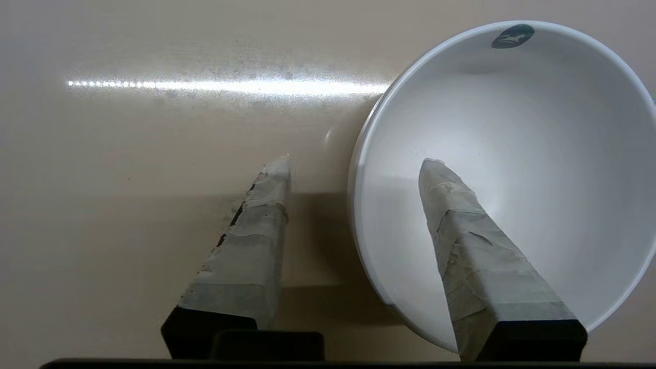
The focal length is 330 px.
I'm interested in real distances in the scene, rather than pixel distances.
Between point [32, 343] and point [91, 322], the distance is 0.027 m.
Taking depth into account, point [141, 317] and point [83, 318] are 0.025 m apart.
The range from the camera to point [306, 307] is 0.164 m.
Straight-line distance, point [306, 307] to point [127, 308]: 0.082 m.
The estimated depth of point [83, 318] from the camera is 0.150 m.
Seen from the camera, point [141, 317] lies at a depth of 0.153 m.
In this image, the depth of point [127, 308] is roughly 0.152 m.
